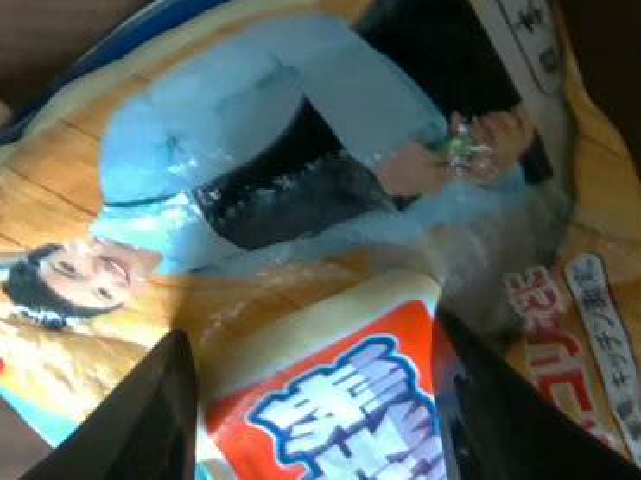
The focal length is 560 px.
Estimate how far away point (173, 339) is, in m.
0.086
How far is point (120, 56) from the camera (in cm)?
8.2
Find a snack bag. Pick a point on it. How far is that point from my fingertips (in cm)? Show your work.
Where the fingertips would meet: at (297, 372), depth ~ 9.5 cm
Snack bag: at (322, 157), depth ~ 8.0 cm
Forward = object depth - fingertip depth = 8.0 - 9.5 = -1.5 cm
Right of the fingertips ~ 0.3 cm
Down from the fingertips ~ -3.6 cm
Total distance = sqrt(forward**2 + right**2 + down**2) = sqrt((-1.5)**2 + 0.3**2 + (-3.6)**2) = 3.9 cm
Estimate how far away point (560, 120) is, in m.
0.082
